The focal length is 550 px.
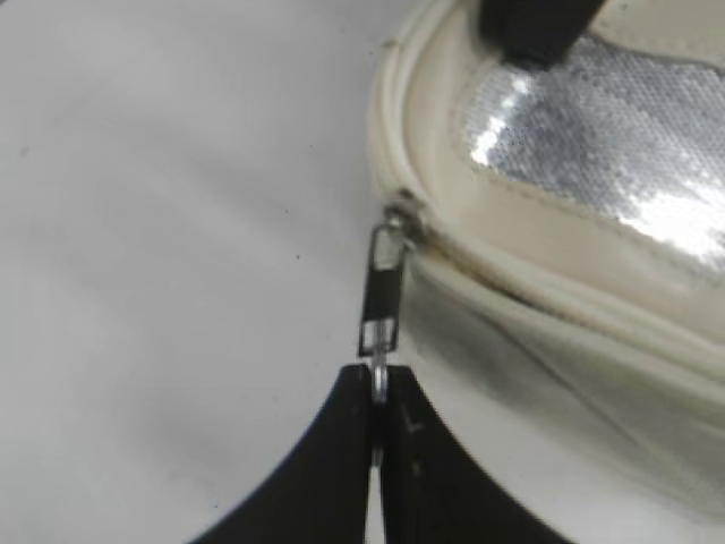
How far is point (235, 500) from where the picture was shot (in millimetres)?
198

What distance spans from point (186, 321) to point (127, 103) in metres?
0.10

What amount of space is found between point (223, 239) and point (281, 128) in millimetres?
55

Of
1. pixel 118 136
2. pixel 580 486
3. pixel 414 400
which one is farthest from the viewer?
pixel 118 136

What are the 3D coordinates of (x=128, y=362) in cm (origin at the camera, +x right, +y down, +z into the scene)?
(-9.0, 4.0, 21.3)

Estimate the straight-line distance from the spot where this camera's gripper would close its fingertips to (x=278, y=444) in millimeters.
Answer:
97

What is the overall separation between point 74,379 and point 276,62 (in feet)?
0.51

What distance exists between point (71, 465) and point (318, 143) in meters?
0.16

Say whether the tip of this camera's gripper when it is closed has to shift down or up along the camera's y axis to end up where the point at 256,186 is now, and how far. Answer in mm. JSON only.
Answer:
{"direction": "up", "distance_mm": 62}

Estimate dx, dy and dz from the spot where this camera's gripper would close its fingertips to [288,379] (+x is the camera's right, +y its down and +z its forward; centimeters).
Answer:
(-3.1, 1.4, 8.9)

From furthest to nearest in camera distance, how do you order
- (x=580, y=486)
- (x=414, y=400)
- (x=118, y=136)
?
(x=118, y=136) > (x=580, y=486) > (x=414, y=400)

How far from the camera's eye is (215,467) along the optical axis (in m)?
0.20

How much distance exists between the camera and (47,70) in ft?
0.83

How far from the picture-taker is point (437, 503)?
2.76 inches

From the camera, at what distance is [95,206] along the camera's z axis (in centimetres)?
23.3

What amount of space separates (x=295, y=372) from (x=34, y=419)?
98mm

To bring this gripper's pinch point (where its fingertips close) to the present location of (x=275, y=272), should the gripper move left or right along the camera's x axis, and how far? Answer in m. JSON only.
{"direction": "left", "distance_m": 0.038}

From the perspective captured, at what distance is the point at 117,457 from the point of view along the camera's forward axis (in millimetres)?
204

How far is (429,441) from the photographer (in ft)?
0.28

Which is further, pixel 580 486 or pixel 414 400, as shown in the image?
pixel 580 486

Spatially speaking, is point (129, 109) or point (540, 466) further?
point (129, 109)

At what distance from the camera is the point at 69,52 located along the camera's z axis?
0.844ft

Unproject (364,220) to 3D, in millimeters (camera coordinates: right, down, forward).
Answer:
(-1, -15, 228)

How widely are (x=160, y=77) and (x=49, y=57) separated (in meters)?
0.05

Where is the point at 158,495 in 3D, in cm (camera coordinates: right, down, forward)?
(-7.4, 8.5, 19.9)

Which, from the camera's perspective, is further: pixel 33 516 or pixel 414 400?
pixel 33 516

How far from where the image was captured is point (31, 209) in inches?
9.21
